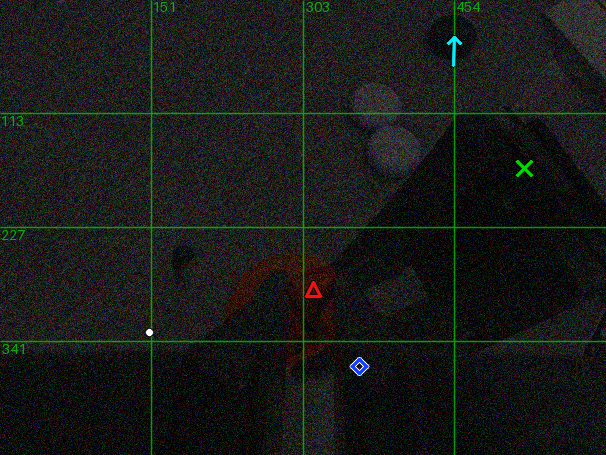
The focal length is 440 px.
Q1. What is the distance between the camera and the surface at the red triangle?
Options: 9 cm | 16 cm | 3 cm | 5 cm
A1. 16 cm

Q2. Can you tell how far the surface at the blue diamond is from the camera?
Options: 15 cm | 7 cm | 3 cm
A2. 7 cm

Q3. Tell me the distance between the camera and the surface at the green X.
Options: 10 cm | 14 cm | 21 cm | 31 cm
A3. 14 cm

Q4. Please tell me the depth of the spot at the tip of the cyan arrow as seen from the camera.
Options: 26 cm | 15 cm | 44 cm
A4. 44 cm

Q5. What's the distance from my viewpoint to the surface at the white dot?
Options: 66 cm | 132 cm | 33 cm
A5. 33 cm

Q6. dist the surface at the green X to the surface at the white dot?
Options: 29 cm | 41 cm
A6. 29 cm

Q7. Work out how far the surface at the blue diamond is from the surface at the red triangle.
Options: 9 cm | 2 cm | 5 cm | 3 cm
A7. 9 cm

